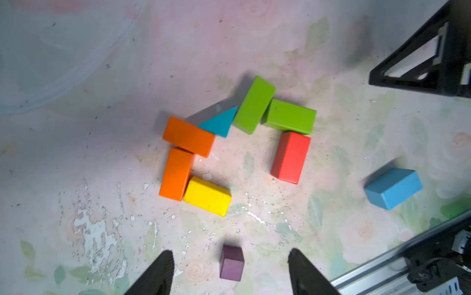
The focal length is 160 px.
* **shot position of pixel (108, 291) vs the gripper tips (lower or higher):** Lower.
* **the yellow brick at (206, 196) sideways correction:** 3cm left.
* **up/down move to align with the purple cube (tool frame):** 13cm down.
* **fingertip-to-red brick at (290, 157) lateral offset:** 7cm right.
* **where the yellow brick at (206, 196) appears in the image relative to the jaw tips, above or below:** Above.
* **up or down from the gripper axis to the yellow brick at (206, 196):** Down.
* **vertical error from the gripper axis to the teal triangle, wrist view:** 3cm up.
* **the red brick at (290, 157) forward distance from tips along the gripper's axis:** 12cm.
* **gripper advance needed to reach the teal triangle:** 13cm.
